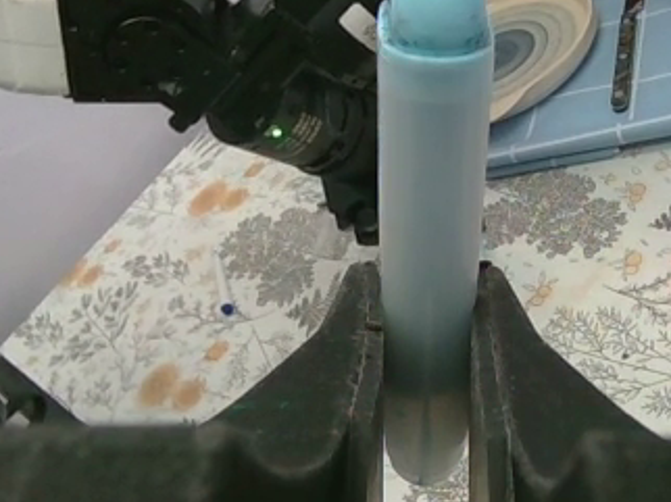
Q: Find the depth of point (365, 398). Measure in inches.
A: 3.6 in.
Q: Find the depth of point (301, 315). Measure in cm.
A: 63.8 cm.
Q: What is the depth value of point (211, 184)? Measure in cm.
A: 84.8 cm.
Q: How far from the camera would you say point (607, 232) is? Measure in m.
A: 0.521 m.
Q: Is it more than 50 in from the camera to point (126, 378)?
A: No.
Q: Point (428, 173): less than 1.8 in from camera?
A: No.
